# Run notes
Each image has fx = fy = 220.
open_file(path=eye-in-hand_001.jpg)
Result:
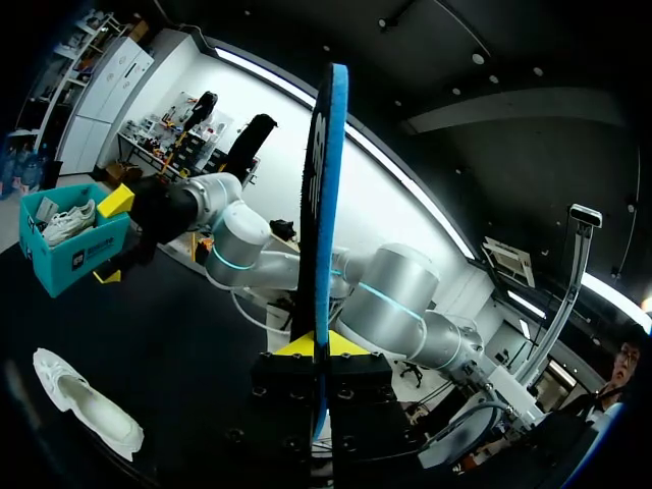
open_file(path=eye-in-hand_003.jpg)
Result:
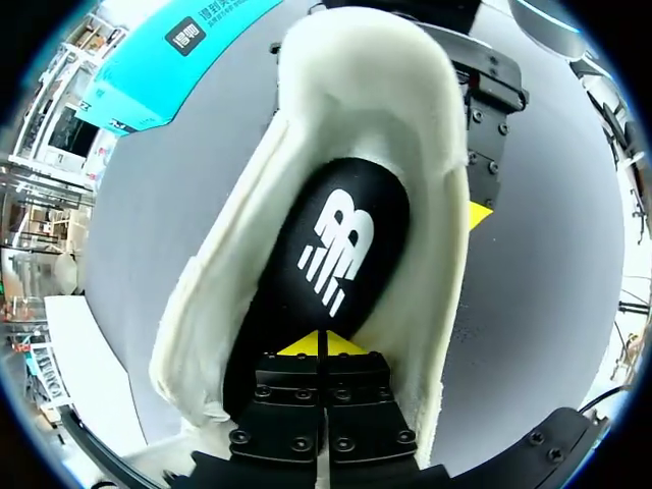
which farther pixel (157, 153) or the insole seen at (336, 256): pixel (157, 153)
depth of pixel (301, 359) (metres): 0.08
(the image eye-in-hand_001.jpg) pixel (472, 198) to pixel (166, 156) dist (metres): 5.00
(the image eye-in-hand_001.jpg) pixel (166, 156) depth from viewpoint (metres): 2.11
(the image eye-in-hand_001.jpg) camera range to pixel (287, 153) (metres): 2.85
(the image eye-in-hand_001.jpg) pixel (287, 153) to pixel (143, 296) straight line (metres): 2.81
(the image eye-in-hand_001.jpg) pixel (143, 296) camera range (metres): 0.49
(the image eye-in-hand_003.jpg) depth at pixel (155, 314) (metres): 0.18
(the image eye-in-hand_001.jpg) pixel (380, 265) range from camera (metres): 0.32
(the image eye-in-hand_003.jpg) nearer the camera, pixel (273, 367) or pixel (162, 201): pixel (273, 367)
